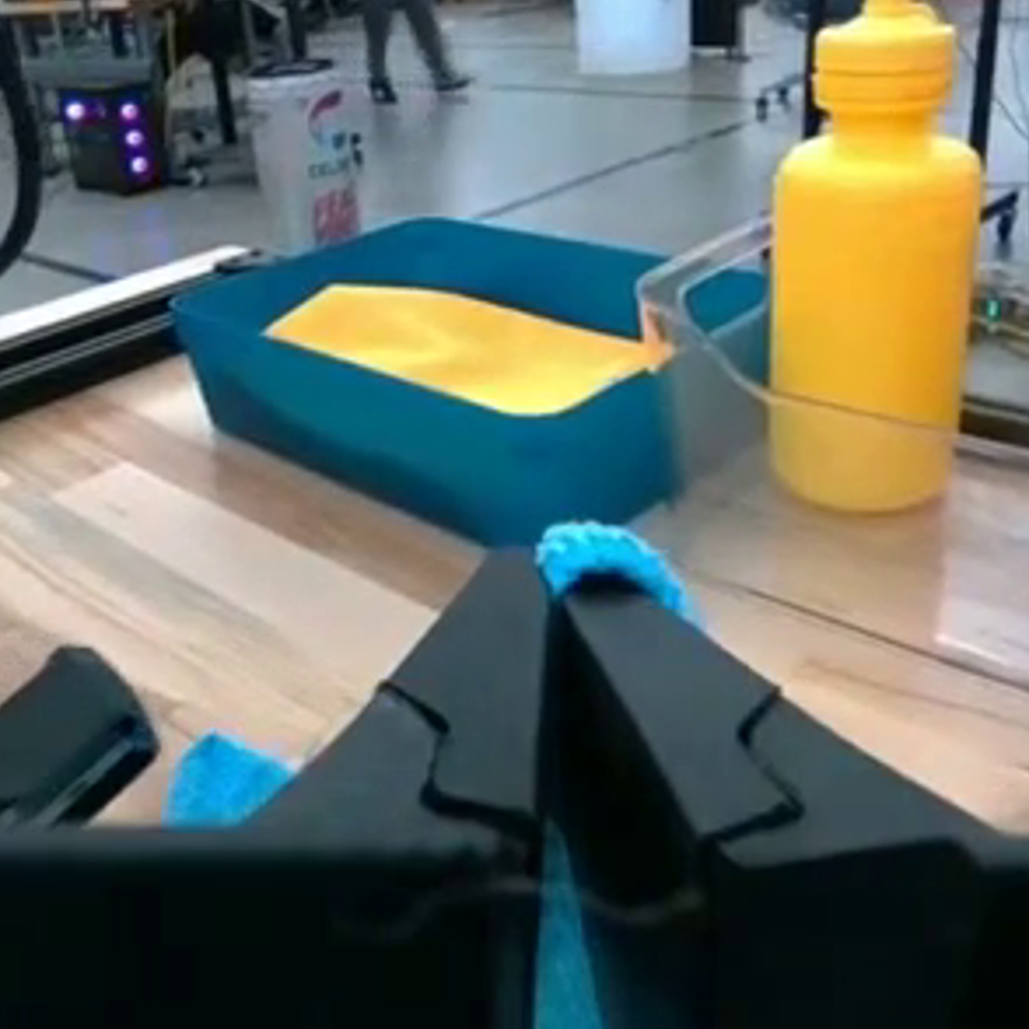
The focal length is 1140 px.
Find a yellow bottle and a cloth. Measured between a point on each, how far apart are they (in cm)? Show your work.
Yellow bottle: pixel (880, 187), depth ≈ 39.9 cm
Cloth: pixel (467, 348), depth ≈ 56.5 cm
Offset in the image plane ≈ 14.9 cm
Depth offset = 56.5 - 39.9 = 16.6 cm
Distance = sqrt(offset in the image plane^2 + depth offset^2) = sqrt(14.9^2 + 16.6^2) = 22.3 cm
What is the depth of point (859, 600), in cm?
39.6
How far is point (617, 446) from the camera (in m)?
0.432
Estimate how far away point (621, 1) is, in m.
5.488
